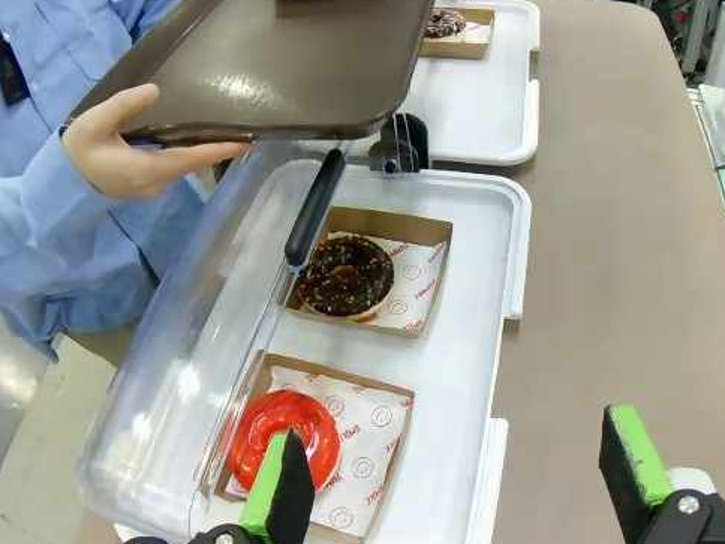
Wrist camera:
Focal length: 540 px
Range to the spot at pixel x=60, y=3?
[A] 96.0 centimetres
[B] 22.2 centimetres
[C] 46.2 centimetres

C

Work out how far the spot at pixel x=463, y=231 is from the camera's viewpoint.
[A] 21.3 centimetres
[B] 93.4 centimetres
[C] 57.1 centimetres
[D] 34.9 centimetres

C

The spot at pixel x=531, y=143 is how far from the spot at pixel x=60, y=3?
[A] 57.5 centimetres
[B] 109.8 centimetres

A

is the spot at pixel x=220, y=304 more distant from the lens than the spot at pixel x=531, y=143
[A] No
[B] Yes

A

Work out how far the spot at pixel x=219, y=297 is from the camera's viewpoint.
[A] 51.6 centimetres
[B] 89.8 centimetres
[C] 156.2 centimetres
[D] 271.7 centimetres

A

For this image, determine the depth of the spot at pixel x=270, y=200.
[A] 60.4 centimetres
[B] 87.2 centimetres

A

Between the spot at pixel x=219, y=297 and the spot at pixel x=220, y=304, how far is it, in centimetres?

0.9 centimetres

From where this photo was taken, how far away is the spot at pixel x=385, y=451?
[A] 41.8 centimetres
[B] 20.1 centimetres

A

